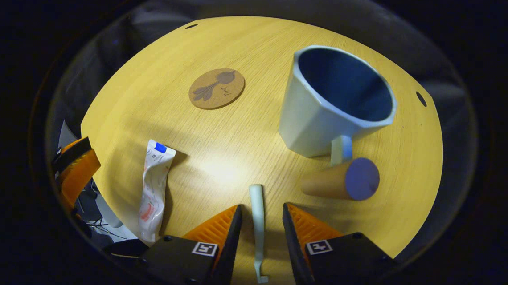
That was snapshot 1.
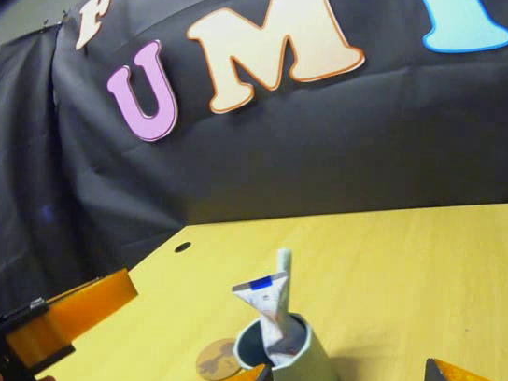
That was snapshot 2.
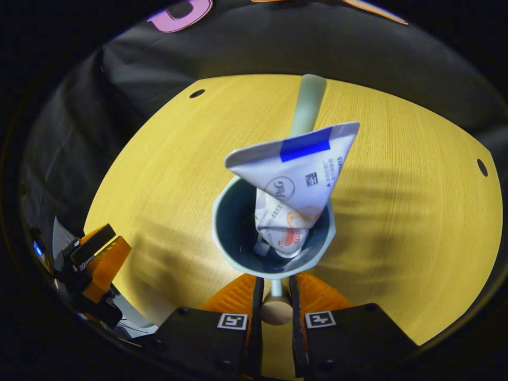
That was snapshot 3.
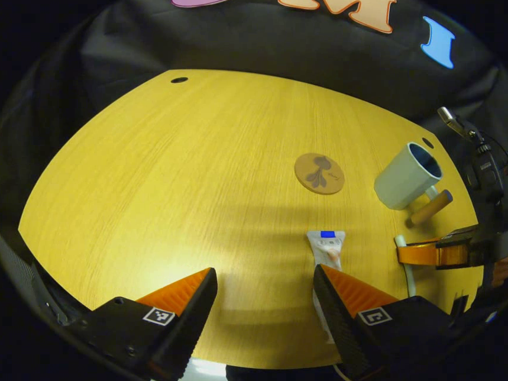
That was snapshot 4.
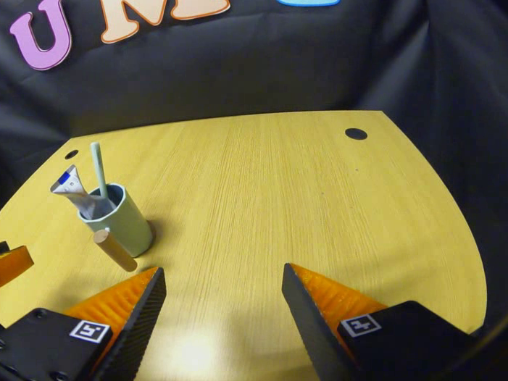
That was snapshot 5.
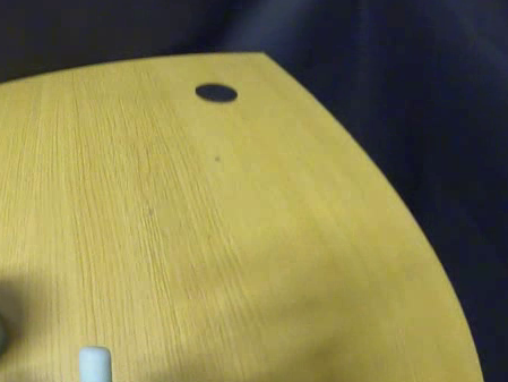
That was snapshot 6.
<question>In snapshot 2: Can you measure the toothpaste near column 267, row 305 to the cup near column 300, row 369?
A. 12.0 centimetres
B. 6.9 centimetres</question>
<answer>B. 6.9 centimetres</answer>
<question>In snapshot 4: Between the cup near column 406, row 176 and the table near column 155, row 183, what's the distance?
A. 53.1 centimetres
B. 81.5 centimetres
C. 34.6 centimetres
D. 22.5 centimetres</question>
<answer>C. 34.6 centimetres</answer>
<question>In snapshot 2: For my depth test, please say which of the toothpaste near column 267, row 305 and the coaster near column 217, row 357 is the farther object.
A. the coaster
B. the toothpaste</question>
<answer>A. the coaster</answer>
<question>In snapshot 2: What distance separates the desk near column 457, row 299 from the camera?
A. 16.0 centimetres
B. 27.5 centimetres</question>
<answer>B. 27.5 centimetres</answer>
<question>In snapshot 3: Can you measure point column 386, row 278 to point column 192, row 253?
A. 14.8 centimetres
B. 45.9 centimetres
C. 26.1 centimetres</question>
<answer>C. 26.1 centimetres</answer>
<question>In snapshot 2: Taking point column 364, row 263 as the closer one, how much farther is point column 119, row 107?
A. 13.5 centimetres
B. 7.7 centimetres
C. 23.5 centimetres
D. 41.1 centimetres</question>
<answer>D. 41.1 centimetres</answer>
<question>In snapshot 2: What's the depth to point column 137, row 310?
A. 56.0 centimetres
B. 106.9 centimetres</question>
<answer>A. 56.0 centimetres</answer>
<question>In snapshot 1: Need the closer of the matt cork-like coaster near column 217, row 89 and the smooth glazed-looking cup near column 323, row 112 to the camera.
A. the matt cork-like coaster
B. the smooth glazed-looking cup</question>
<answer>B. the smooth glazed-looking cup</answer>
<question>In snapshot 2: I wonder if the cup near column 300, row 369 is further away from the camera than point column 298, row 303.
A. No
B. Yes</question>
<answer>A. No</answer>
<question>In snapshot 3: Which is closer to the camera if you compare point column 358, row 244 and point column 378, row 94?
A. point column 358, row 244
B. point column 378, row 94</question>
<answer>A. point column 358, row 244</answer>
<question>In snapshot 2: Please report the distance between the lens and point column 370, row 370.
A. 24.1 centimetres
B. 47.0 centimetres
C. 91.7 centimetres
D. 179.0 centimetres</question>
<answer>A. 24.1 centimetres</answer>
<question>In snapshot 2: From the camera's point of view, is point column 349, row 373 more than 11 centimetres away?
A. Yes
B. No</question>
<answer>A. Yes</answer>
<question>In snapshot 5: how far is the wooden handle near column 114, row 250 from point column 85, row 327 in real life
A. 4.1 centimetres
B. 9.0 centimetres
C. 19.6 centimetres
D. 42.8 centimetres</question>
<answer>C. 19.6 centimetres</answer>
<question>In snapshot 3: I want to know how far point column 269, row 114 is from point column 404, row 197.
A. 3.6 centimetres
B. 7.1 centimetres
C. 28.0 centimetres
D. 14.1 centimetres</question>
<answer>C. 28.0 centimetres</answer>
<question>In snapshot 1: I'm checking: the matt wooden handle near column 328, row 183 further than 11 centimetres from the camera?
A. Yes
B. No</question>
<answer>B. No</answer>
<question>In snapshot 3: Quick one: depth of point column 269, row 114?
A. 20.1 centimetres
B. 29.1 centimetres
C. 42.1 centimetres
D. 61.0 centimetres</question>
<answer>B. 29.1 centimetres</answer>
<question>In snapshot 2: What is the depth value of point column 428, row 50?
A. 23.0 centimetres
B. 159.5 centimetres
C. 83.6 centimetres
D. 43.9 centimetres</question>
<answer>D. 43.9 centimetres</answer>
